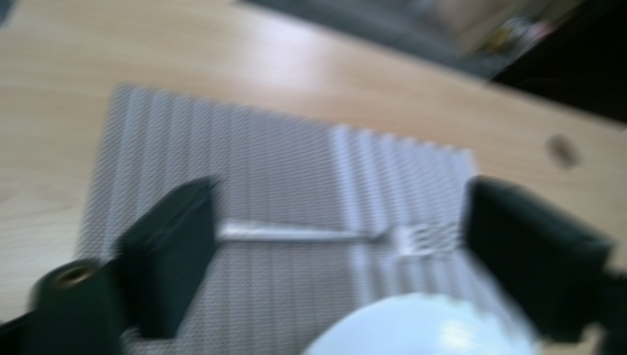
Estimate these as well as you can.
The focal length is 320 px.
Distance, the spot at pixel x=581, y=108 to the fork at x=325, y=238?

~1500 mm

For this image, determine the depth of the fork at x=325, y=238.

208 mm.

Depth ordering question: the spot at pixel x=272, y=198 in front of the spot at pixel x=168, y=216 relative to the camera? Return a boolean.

False

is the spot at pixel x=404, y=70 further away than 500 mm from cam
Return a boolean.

False

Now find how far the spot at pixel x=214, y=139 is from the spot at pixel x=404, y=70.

It comes to 225 mm.

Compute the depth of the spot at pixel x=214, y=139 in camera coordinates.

I'd estimate 211 mm.

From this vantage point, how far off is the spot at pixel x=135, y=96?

Its depth is about 202 mm.

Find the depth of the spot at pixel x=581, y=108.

Depth: 1244 mm.

